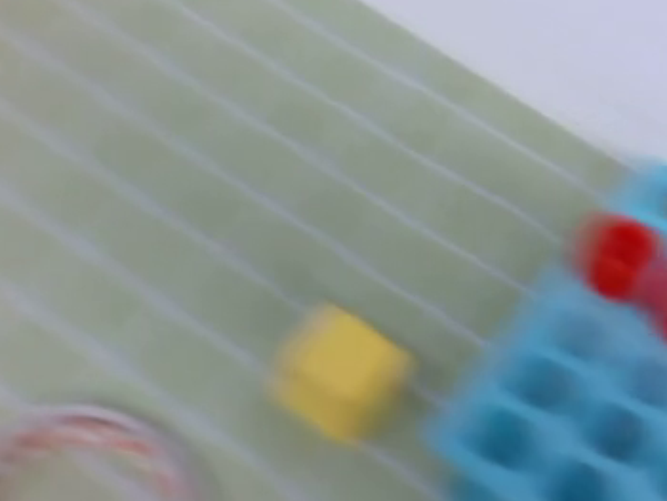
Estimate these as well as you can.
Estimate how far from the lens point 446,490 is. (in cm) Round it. 47 cm
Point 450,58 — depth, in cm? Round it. 65 cm
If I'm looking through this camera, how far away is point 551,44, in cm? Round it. 61 cm
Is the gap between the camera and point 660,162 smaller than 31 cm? no
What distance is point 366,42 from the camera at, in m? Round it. 0.64 m
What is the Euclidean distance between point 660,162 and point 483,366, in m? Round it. 0.17 m
